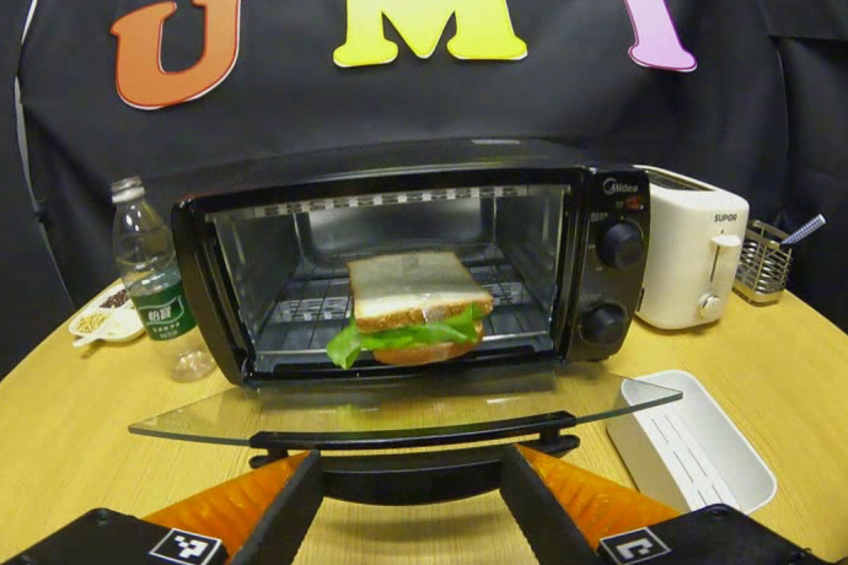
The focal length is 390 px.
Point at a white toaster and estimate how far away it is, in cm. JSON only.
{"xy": [697, 211], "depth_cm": 26.5}
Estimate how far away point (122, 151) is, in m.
0.535
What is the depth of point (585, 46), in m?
0.517
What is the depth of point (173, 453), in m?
0.240
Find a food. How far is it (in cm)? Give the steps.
Pixel: (418, 297)
Endpoints: (353, 311), (492, 304)
Size in the image = √((492 - 353)² + (311 - 304)²) = 139 px
True size ≈ 9.2 cm
Distance from the camera = focal length × true size / size in the image = 390 × 9.2 / 139 = 25.8 cm
